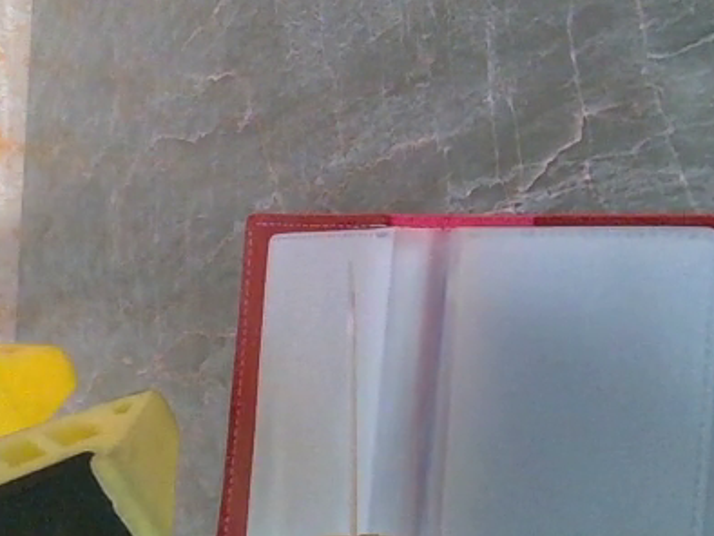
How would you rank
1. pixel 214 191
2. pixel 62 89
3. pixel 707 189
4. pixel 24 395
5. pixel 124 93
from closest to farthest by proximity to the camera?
pixel 707 189, pixel 24 395, pixel 214 191, pixel 124 93, pixel 62 89

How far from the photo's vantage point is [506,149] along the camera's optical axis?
149 millimetres

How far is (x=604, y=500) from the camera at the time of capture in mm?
116

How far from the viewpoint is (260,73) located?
24.1cm

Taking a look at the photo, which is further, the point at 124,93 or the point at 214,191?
the point at 124,93

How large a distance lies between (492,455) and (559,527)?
0.019 meters

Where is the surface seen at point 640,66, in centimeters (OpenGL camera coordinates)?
(4.9, 3.5, -12.5)

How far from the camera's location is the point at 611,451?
116 millimetres

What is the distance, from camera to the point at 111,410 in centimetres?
16.5

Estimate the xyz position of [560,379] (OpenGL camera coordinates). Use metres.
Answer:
(0.036, -0.020, -0.124)

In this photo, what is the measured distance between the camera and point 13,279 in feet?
1.996

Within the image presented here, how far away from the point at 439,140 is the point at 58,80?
394 millimetres

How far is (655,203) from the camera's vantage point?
121 millimetres

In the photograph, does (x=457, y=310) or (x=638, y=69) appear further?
(x=457, y=310)

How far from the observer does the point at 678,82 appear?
11.8 centimetres

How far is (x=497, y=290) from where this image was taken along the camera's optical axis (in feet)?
0.449

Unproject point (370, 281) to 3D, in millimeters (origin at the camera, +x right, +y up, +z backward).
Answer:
(3, -3, -162)

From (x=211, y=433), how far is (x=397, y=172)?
5.35 inches

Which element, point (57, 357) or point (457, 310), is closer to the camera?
point (457, 310)

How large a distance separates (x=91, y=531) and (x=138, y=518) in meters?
0.011

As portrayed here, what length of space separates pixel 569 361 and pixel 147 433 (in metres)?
0.098

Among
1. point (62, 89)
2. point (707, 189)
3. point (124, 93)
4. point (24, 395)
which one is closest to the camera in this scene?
point (707, 189)

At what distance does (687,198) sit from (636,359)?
0.091ft
